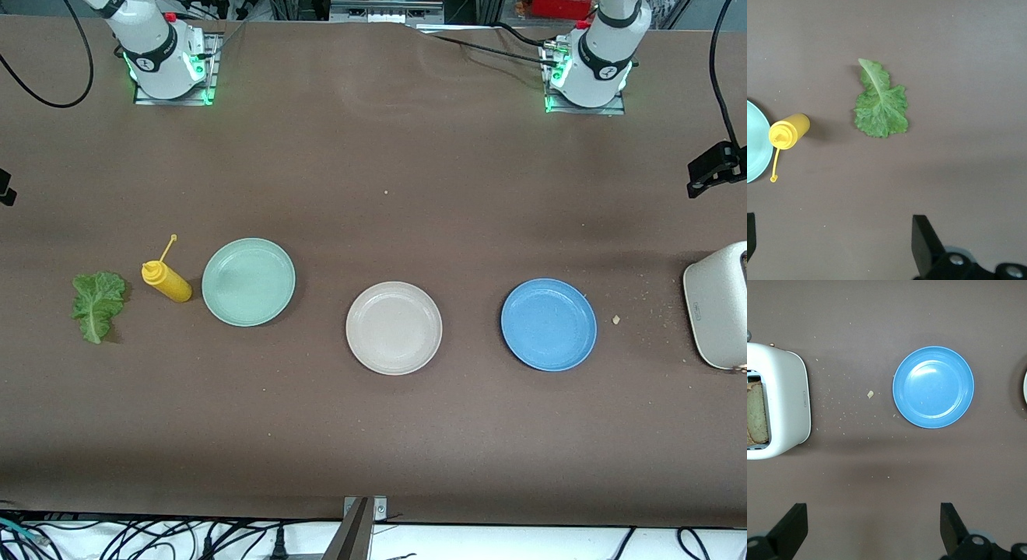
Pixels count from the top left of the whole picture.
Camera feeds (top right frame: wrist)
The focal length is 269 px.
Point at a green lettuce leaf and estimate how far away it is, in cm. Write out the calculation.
Pixel: (879, 103)
Edge pixels: (879, 137), (885, 70)
Apparent size = √((885 - 879)² + (137 - 70)²) = 67 px
Real size ≈ 13.9 cm
Depth = focal length · real size / apparent size = 269 · 13.9 / 67 = 55.8 cm
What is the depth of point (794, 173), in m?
0.591
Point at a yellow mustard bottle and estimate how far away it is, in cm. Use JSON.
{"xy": [790, 131], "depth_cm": 42.3}
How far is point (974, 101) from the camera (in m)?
0.562
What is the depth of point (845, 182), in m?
0.593
